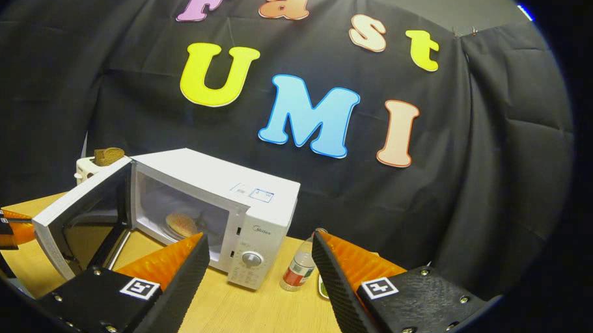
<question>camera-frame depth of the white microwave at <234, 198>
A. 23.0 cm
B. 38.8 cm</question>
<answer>B</answer>
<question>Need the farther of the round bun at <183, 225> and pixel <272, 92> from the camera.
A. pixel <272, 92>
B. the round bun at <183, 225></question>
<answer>A</answer>
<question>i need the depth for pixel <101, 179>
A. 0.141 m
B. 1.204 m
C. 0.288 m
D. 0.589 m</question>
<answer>C</answer>
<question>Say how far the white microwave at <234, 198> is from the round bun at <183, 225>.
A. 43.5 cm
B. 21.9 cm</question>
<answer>B</answer>
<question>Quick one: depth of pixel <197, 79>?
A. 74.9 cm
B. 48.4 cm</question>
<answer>A</answer>
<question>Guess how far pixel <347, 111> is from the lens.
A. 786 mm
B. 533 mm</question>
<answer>A</answer>
